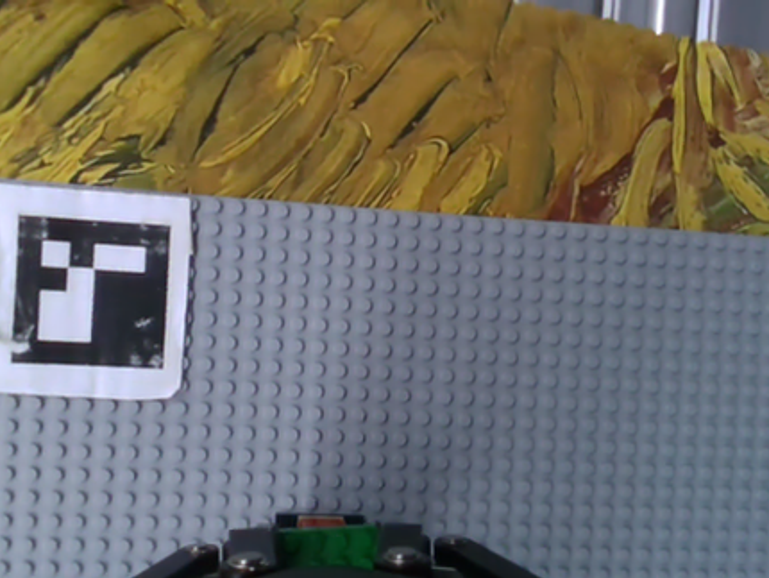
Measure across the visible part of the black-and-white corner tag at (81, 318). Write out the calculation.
True span ≈ 7.1 cm
Opposite edges: (77, 397), (90, 188)
Apparent span = sqrt((90 - 77)^2 + (397 - 188)^2) = 209 px
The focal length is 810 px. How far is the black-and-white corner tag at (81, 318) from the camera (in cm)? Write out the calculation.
Distance from the camera = focal length * true span / apparent span = 810 * 7.1 / 209 = 27.5 cm
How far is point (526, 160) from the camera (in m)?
0.300
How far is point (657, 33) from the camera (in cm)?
30.8
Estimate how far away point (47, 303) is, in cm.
27.5
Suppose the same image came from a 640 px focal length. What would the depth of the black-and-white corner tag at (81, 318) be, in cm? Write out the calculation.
Distance from the camera = focal length * true span / apparent span = 640 * 7.1 / 209 = 21.7 cm
